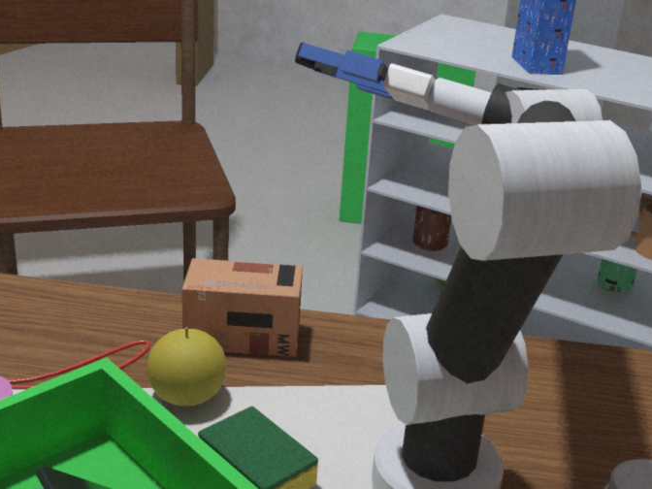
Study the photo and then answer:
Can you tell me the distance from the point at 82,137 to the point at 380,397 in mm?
1143

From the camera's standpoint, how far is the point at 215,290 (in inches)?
39.10

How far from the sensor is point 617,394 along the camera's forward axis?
100.2 cm

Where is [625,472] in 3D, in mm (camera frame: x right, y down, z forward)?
(223, 169, 701)

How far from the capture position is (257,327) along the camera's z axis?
3.319 feet

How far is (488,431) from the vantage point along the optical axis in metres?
0.936

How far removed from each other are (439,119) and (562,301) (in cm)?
41.8

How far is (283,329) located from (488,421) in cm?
23.3

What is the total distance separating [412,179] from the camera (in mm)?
1906

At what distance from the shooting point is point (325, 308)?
227.2 centimetres

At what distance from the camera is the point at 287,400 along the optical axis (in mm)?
960

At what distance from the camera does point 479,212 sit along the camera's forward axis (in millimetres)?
607

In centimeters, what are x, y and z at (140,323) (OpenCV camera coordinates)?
(-20.6, 8.8, 106.9)

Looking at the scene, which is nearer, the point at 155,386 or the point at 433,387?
the point at 433,387

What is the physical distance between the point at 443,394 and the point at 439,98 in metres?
0.477

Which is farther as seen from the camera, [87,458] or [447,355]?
[87,458]
